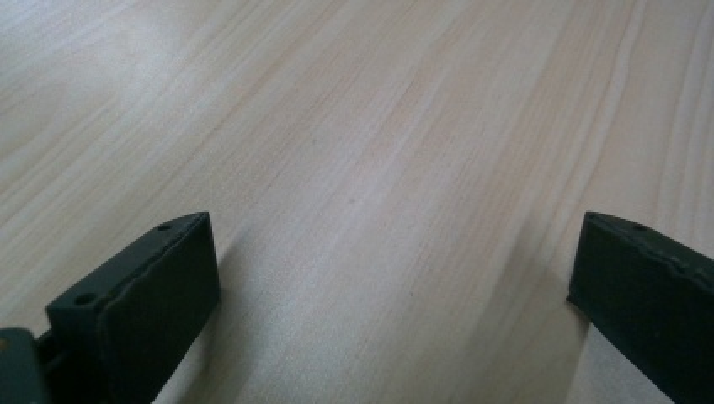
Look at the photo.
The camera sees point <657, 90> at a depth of 136 mm.
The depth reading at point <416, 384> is 92 mm.
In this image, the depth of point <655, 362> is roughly 66 mm.
